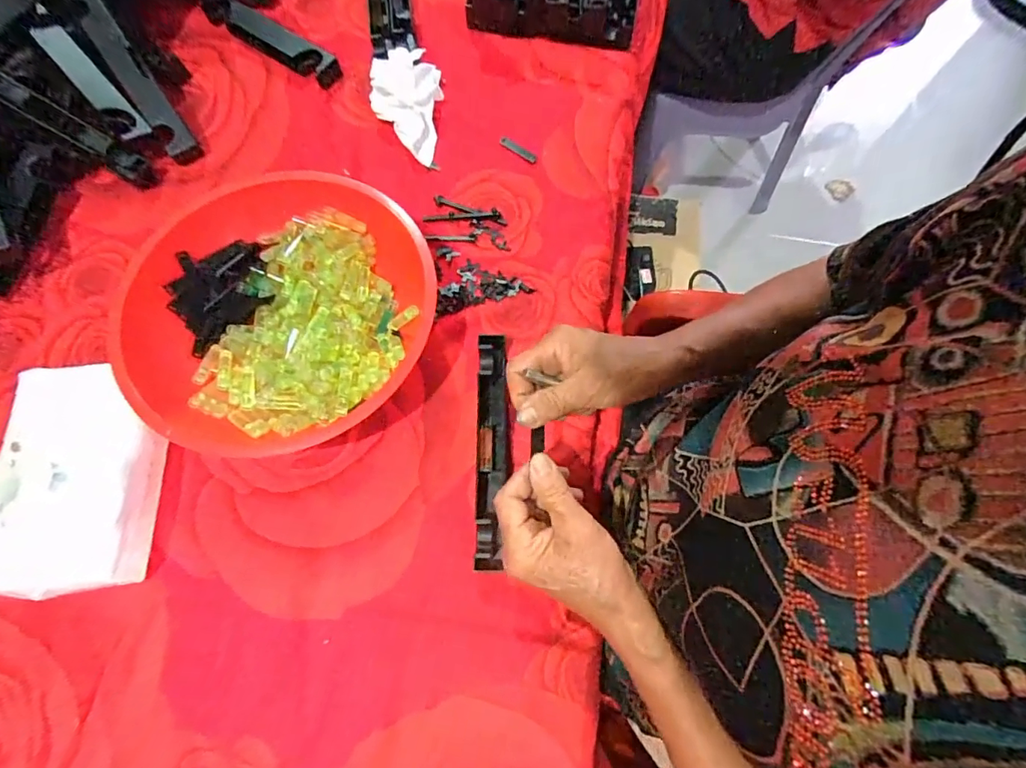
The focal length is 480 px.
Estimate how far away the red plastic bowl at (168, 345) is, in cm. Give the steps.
Edges: (110, 319), (434, 319)
True size ≈ 27.8 cm
Size in the image = 434 − 110 = 324 px
Distance = focal length × true size / size in the image = 480 × 27.8 / 324 = 41.2 cm
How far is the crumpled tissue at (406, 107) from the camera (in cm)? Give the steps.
Edges: (421, 48), (421, 164)
True size ≈ 12.4 cm
Size in the image = 164 − 48 = 116 px
Distance = focal length × true size / size in the image = 480 × 12.4 / 116 = 51.3 cm
